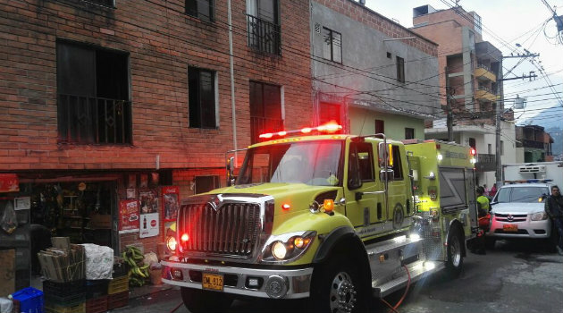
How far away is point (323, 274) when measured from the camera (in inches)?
197

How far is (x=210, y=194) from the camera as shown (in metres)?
5.50

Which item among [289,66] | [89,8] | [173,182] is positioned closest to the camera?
[89,8]

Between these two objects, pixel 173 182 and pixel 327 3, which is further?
pixel 327 3

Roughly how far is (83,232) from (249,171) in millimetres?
4899

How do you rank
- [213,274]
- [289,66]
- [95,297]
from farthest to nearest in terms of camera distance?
[289,66]
[95,297]
[213,274]

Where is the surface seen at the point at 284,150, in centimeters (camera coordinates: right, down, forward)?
(5, -9, 654)

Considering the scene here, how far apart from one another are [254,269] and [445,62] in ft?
135

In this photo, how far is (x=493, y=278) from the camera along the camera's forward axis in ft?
28.1

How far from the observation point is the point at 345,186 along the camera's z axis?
595 centimetres

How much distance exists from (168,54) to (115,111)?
74.1 inches

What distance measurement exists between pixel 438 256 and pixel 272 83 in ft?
23.1

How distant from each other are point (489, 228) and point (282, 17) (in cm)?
855

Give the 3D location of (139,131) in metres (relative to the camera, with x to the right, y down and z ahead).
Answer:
(-3.01, -0.52, 9.31)

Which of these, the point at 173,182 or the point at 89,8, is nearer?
the point at 89,8

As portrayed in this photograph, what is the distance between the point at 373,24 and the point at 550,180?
8908 mm

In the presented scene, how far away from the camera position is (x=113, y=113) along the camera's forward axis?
916 centimetres

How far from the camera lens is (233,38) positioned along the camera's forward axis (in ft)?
38.8

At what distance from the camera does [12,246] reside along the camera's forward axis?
7.21 meters

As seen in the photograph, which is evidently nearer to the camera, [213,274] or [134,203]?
[213,274]

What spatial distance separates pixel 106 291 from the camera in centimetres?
700

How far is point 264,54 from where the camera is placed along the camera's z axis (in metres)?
12.8

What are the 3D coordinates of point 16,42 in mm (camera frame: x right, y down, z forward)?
(-4546, -1955, 7508)
